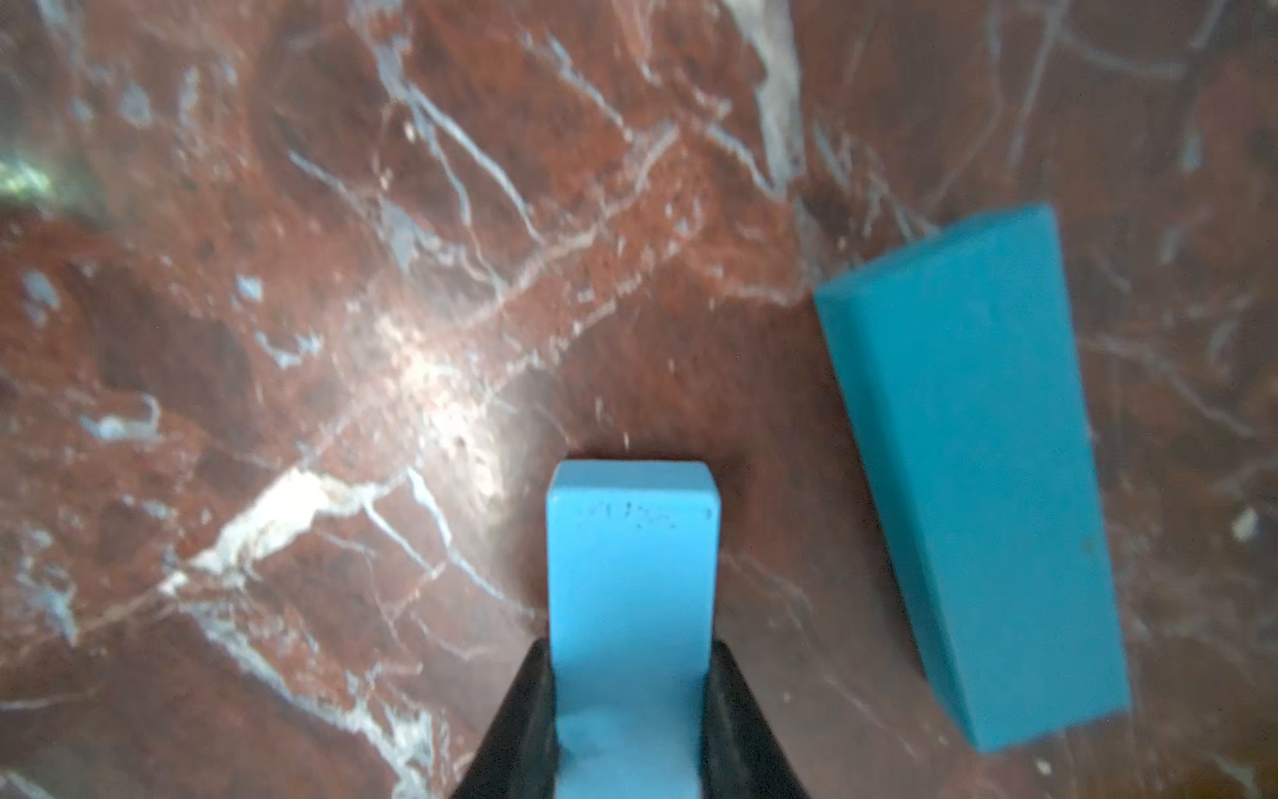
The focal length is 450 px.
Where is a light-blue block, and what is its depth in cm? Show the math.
Position in the image: (632, 514)
Edges: (550, 629), (711, 629)
Size in pixels = 711 − 550 = 161 px
Real size ≈ 2.9 cm
Distance = focal length × real size ÷ size in pixels = 450 × 2.9 ÷ 161 = 8.1 cm
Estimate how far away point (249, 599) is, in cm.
9.7
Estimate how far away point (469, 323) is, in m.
0.081
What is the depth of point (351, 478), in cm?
8.9
